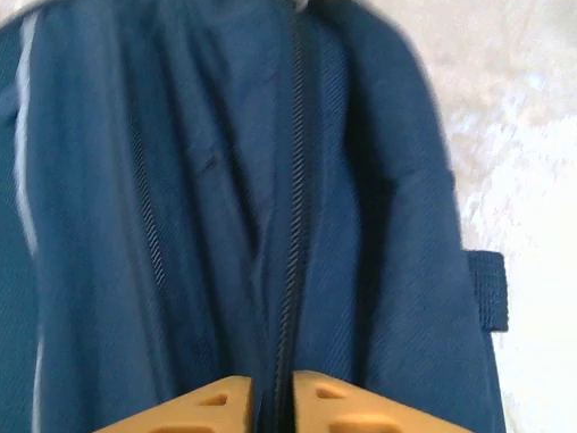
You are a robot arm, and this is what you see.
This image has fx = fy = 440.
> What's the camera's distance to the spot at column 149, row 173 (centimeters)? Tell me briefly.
I'd estimate 13.6 centimetres.
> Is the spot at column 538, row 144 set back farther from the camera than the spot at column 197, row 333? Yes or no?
yes
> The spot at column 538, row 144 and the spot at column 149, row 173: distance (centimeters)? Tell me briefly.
I get 17.2 centimetres.
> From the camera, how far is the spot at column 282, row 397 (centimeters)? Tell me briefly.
8.7 centimetres from the camera.
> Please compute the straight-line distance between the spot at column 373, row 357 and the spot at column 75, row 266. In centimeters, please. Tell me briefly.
My estimate is 9.4 centimetres.
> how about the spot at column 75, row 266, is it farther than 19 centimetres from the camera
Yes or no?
no
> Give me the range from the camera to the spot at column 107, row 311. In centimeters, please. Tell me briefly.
Looks like 12.7 centimetres.
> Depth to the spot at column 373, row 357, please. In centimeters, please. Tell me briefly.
Estimated at 10.8 centimetres.
